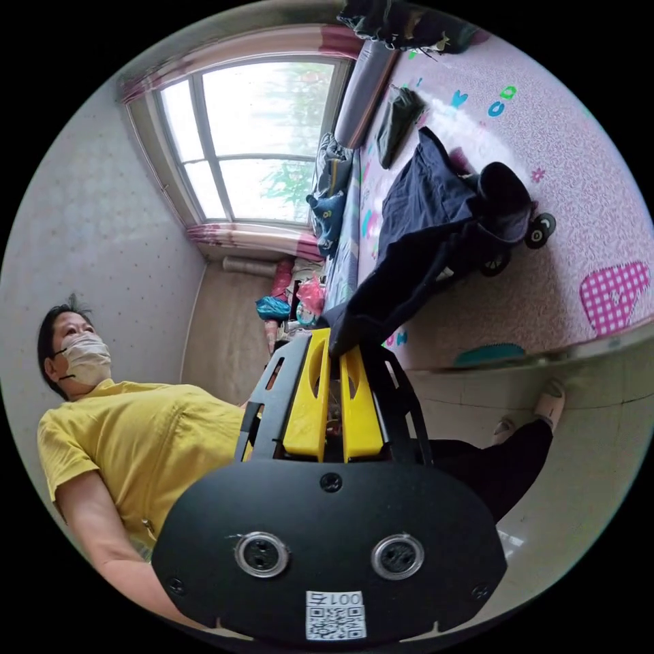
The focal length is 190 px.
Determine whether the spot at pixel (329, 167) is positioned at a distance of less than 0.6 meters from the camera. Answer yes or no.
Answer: no
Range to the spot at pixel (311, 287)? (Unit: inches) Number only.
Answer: 78.8
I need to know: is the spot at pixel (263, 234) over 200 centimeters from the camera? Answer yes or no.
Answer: yes
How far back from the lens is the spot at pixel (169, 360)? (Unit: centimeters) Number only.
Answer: 269.3
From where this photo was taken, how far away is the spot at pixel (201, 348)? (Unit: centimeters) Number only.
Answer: 317.9
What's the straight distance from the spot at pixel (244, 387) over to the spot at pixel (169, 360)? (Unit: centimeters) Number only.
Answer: 147.9
